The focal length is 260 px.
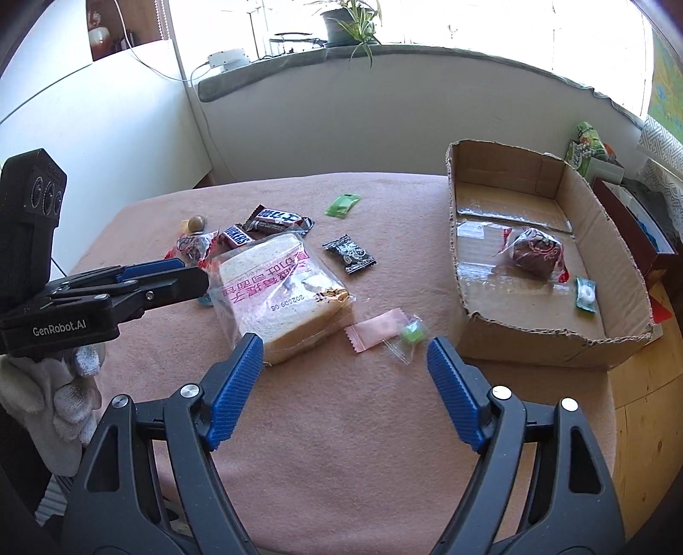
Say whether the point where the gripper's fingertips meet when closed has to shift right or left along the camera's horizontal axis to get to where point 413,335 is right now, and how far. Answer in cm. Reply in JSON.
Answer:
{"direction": "right", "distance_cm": 4.8}

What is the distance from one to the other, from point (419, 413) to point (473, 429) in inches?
3.78

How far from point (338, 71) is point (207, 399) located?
71.7 cm

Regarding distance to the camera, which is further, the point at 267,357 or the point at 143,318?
the point at 143,318

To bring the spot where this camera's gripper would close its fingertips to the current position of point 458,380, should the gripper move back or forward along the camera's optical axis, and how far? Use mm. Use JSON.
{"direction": "back", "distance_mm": 51}

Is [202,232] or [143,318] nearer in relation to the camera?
[143,318]

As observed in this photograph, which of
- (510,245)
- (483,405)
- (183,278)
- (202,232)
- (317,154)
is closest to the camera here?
(483,405)

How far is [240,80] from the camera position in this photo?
1.851 feet

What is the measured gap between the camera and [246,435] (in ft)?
0.473

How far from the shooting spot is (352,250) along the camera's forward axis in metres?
0.241

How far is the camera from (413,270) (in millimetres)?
228

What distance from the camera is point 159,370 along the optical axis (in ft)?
0.600

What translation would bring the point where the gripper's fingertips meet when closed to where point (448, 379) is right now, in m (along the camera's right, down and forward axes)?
(0.038, 0.004, -0.044)

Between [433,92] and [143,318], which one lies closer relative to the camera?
[143,318]

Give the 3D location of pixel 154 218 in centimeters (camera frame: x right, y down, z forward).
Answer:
(-33.0, -8.9, 37.1)

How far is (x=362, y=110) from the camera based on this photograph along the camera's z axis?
1.985 feet

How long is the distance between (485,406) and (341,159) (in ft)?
2.471

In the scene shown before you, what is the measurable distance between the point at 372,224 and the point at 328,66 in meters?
0.534

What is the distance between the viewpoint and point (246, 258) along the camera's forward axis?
0.691ft

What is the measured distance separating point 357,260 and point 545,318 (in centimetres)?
17.3

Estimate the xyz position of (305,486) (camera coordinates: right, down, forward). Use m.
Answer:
(-0.023, 0.133, 0.120)

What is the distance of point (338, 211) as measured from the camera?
0.293 m

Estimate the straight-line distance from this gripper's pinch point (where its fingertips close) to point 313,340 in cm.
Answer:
5.2

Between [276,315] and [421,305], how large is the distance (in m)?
0.112

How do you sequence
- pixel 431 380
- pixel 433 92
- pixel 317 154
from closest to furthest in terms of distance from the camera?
pixel 431 380 < pixel 433 92 < pixel 317 154

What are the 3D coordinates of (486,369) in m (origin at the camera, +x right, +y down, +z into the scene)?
(0.101, 0.070, 0.156)

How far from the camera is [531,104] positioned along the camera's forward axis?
0.473 meters
